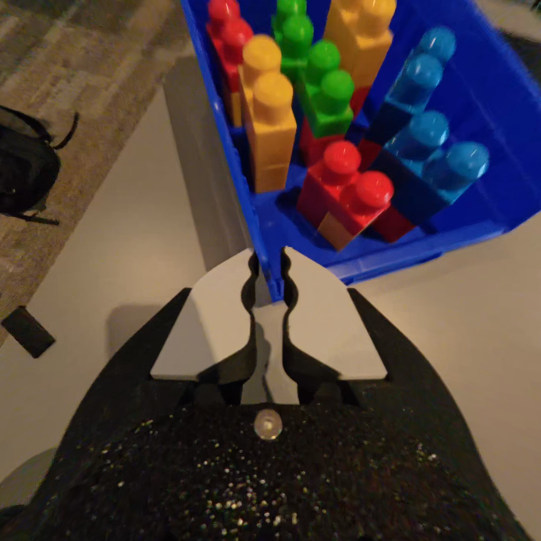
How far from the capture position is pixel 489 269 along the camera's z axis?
0.231m

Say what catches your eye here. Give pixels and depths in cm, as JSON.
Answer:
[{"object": "blue bin", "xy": [380, 265], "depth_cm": 16.4}]

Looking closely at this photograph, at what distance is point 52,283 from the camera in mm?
202

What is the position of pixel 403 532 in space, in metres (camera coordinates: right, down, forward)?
(0.022, 0.043, 0.037)

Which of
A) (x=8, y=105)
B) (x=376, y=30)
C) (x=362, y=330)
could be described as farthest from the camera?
(x=8, y=105)

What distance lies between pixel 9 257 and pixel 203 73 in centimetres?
136.9

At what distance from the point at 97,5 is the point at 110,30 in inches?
9.21

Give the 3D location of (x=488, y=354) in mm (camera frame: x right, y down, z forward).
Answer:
(201, 78, 209)

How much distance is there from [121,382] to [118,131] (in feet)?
5.030

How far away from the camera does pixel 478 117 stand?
181 mm

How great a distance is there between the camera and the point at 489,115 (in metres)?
0.174

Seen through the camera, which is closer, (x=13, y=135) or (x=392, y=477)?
(x=392, y=477)

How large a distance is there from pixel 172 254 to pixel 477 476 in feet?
0.736

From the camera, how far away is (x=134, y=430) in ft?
0.168

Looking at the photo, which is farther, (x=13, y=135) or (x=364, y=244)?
(x=13, y=135)

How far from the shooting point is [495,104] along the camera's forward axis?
169 millimetres

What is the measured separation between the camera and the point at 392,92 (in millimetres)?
175

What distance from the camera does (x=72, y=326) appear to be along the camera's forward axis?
0.637 ft
